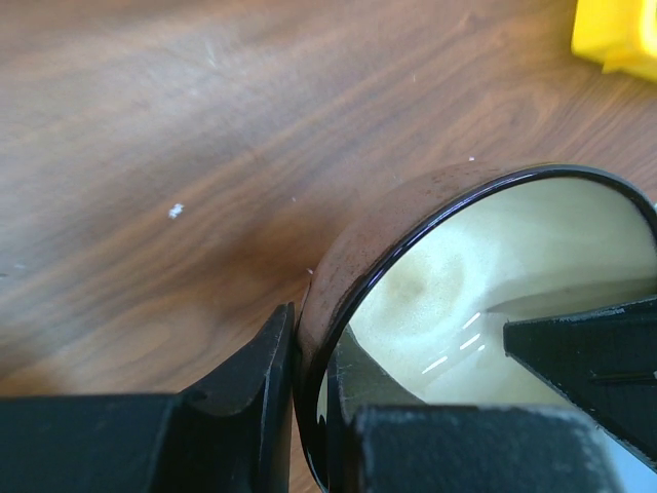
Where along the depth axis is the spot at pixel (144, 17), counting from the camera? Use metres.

The camera is 0.189 m from the spot at pixel (144, 17).

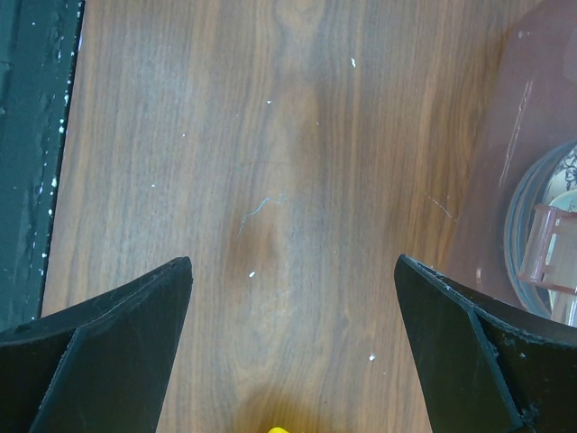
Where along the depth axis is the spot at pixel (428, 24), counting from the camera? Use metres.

The camera is 0.339 m from the spot at pixel (428, 24).

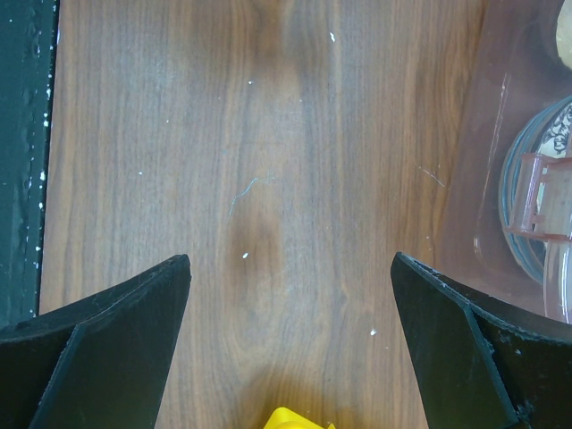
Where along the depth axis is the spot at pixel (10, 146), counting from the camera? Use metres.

The camera is 0.270 m from the spot at pixel (10, 146).

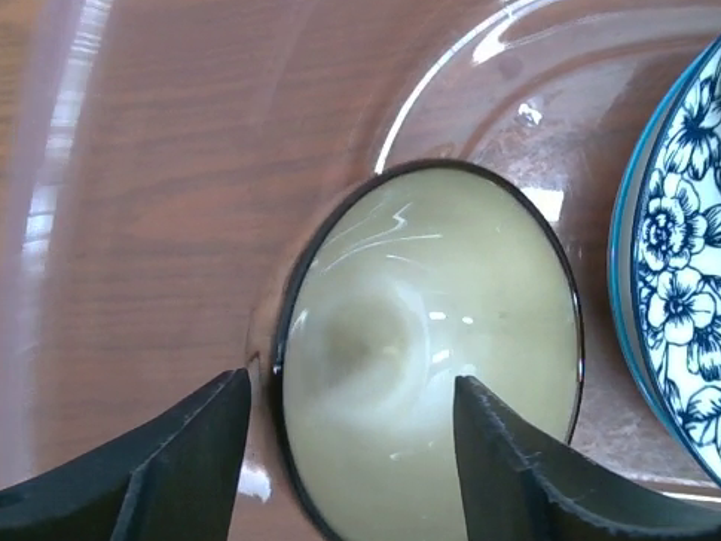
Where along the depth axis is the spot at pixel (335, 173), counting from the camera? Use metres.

The camera is 0.256 m from the spot at pixel (335, 173).

